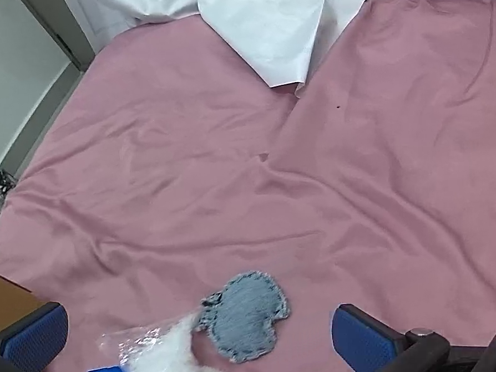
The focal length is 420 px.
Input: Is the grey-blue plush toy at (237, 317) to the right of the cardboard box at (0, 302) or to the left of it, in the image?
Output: right
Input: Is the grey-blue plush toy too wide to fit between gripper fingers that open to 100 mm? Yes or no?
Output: no
